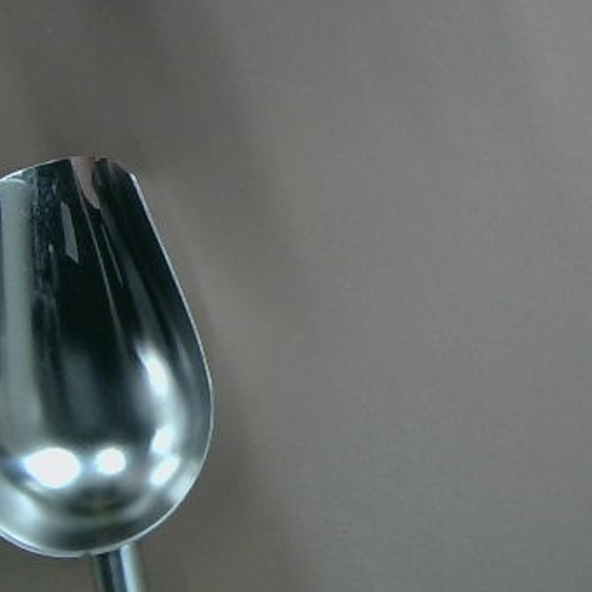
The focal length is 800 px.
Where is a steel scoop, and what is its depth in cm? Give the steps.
Position in the image: (72, 381)
Edges: (79, 157), (79, 556)
Apparent span = 556 − 157 = 399 px
Actual span ≈ 14.9 cm
Distance = focal length × actual span / apparent span = 800 × 14.9 / 399 = 29.9 cm
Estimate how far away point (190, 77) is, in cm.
33.3
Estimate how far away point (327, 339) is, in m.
0.341
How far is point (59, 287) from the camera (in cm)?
31.2
